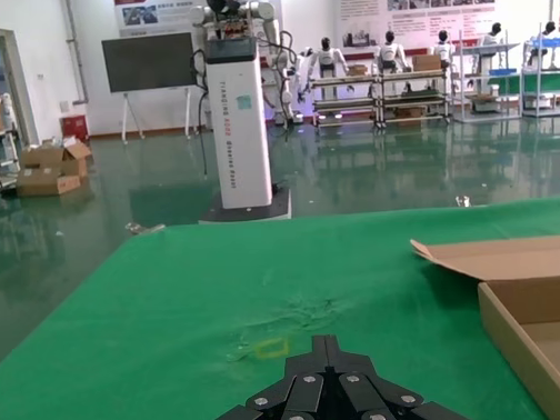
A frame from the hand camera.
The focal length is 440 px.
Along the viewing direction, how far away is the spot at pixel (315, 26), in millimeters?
6458 mm.
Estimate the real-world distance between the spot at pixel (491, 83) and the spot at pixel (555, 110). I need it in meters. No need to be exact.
0.88 m.
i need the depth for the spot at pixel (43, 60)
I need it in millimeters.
6331 mm.
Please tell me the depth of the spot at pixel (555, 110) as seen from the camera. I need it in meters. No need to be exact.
5.56 m.
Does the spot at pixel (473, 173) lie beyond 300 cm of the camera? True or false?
True.
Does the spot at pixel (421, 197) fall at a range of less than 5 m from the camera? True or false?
True.
